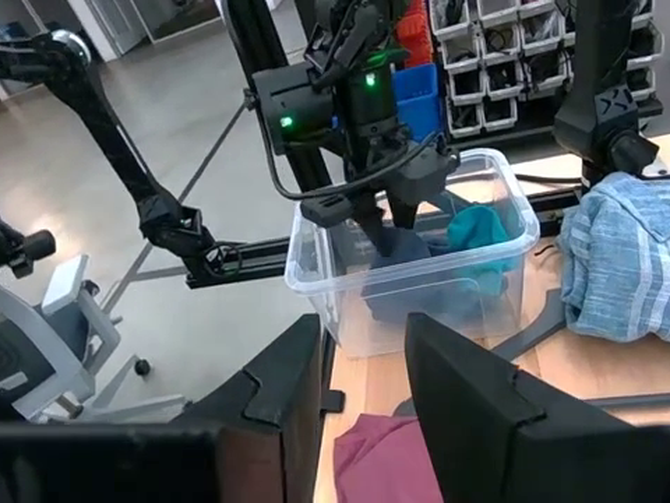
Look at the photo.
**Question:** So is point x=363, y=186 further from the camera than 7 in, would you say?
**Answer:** Yes

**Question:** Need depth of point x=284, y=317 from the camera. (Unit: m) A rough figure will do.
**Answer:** Approximately 1.91 m

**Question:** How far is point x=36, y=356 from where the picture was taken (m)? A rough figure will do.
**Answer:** Approximately 1.18 m

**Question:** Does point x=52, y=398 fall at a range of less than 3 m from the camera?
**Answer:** Yes

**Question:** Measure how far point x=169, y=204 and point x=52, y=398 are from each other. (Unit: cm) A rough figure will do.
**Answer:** Approximately 87 cm

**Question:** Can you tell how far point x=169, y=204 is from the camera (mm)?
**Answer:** Approximately 680 mm

